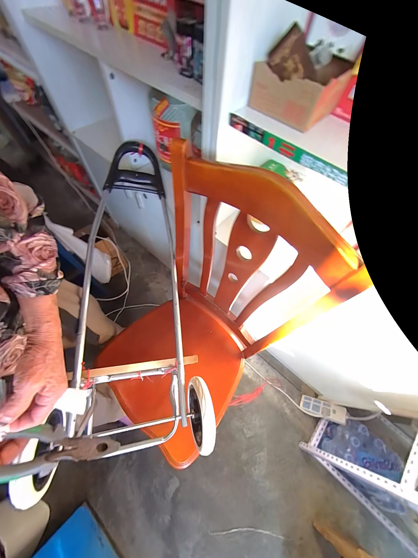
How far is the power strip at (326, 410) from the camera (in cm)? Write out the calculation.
Edges: (299, 403), (348, 417)
Real size ≈ 24.1 cm
Apparent size = √((348 − 299)² + (417 − 403)²) = 51 px
Focal length ≈ 200 px
Distance from the camera = focal length × real size / apparent size = 200 × 24.1 / 51 = 94.5 cm
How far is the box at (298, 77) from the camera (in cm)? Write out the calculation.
Edges: (301, 29), (248, 106)
Real size ≈ 17.4 cm
Apparent size = √((301 − 248)² + (106 − 29)²) = 93 px
Distance from the camera = focal length × real size / apparent size = 200 × 17.4 / 93 = 37.4 cm
